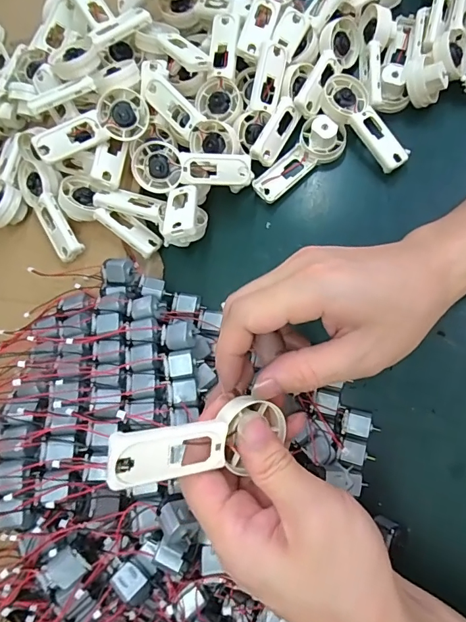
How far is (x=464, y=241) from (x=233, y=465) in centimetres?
18.1

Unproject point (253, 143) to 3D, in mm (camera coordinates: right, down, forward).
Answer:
(18, -143, 356)

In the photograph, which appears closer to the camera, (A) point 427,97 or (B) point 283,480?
(B) point 283,480

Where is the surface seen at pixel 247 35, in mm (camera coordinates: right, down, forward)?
(12, -228, 341)

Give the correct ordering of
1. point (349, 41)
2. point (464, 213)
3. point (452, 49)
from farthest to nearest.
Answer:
point (349, 41), point (452, 49), point (464, 213)

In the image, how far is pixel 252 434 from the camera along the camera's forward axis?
0.22 metres

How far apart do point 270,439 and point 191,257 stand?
0.19 m

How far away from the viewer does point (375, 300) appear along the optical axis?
0.21 metres

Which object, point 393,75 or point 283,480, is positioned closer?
point 283,480

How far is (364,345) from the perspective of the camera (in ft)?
0.70

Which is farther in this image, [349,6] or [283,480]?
[349,6]

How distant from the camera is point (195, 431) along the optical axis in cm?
21.7

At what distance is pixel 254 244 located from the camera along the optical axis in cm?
37.0

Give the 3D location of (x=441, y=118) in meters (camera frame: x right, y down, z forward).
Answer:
(0.180, -0.166, 0.347)

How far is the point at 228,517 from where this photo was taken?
8.33 inches

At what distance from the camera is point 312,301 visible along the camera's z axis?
209 mm

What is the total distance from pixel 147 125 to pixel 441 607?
0.38 m

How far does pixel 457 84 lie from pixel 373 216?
0.14 meters

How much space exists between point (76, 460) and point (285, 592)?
0.489ft

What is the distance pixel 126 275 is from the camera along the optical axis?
1.143 feet

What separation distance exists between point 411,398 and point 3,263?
362mm

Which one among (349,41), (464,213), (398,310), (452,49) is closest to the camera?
(398,310)

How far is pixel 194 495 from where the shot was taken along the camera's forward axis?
220mm
